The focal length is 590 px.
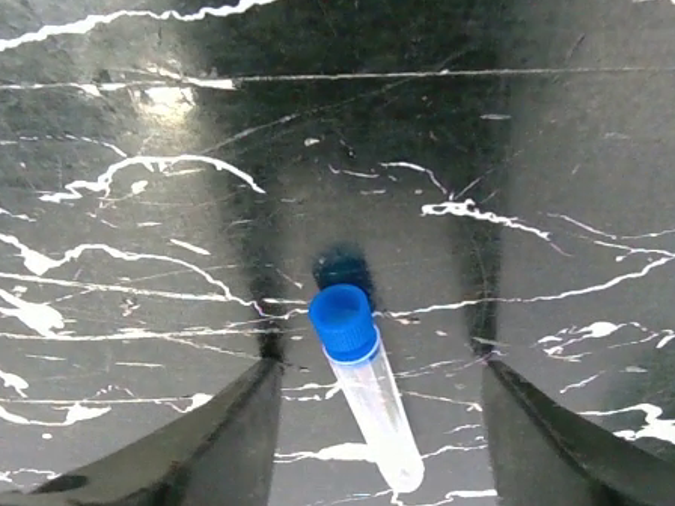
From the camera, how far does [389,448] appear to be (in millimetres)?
161

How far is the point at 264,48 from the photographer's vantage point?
0.092 m

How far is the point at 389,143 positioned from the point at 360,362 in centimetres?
5.1

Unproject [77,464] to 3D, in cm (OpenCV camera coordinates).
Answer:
(-8.1, 6.6, 18.6)

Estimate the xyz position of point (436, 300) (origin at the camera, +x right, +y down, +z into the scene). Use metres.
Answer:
(0.022, 0.011, 0.132)

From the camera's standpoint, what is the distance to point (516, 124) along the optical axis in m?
0.100

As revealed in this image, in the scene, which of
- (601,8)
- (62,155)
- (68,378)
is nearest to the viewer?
(601,8)

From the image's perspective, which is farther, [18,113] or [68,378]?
[68,378]

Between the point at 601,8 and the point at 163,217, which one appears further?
the point at 163,217

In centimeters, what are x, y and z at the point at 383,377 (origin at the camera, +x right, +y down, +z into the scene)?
(1.1, 3.0, 14.0)

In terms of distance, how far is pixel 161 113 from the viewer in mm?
100

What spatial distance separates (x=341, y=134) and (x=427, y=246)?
31 millimetres

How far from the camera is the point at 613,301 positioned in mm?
132

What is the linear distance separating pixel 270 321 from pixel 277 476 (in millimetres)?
82

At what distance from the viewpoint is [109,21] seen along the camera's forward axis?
90mm

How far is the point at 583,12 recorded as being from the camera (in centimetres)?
8.7

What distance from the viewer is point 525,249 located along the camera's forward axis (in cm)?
12.0

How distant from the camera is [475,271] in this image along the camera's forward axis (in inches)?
4.93

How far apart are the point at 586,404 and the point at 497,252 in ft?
0.237

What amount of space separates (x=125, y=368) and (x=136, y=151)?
0.220 ft

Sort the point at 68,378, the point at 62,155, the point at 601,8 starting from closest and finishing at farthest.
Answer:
the point at 601,8
the point at 62,155
the point at 68,378

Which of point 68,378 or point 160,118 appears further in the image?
point 68,378

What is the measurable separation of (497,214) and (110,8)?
74 mm
